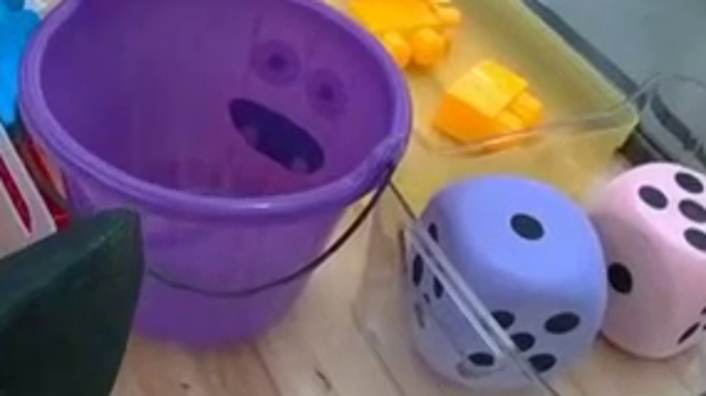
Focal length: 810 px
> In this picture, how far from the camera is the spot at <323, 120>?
Approx. 42.1 cm.
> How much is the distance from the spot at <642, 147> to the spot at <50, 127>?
Approx. 40.2 cm.
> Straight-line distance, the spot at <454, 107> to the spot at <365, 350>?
Approx. 19.5 cm.
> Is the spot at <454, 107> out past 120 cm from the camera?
Nope.
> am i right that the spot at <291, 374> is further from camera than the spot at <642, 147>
Nope.
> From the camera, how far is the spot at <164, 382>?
Approx. 39.0 cm.
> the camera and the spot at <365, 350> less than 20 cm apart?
Nope.
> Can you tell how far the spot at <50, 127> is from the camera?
Approx. 30.1 cm.
